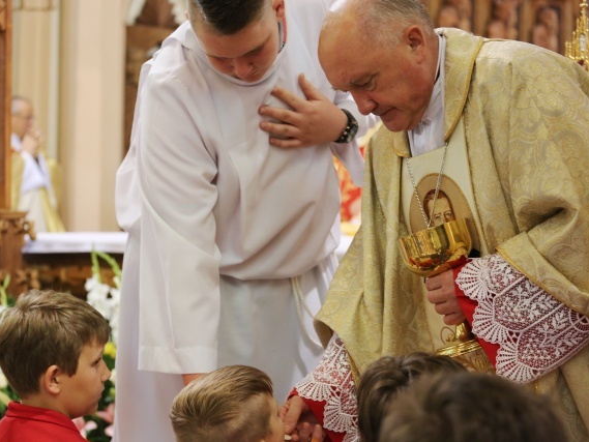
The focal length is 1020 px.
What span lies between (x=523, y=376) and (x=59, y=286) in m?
5.27

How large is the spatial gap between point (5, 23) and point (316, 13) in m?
4.05

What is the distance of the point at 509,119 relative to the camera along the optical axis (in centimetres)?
255

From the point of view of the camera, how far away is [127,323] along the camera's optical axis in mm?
3218

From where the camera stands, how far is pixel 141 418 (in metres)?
3.21

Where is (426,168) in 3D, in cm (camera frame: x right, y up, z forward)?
(36, 14, 278)

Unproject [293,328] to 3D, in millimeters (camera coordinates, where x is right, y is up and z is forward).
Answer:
(-3, -346, 3293)

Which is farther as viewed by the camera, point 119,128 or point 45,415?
point 119,128

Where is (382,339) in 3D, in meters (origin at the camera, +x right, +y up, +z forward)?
(0.24, -0.32, 2.80)

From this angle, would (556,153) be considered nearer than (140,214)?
Yes

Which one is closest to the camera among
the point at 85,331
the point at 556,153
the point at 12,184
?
the point at 556,153

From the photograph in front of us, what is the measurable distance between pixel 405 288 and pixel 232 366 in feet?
1.81

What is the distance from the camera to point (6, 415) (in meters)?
2.85

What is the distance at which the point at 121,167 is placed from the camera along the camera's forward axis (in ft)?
10.8

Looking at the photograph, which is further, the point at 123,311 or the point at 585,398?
the point at 123,311

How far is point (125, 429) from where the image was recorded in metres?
3.24

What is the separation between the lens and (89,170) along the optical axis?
12.0 meters

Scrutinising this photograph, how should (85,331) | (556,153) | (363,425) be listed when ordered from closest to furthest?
(363,425) < (556,153) < (85,331)

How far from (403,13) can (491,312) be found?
0.77 metres

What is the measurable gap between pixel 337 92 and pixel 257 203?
0.49m

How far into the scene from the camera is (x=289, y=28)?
316 centimetres

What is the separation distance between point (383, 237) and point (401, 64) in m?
0.58

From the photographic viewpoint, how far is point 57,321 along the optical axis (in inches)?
113
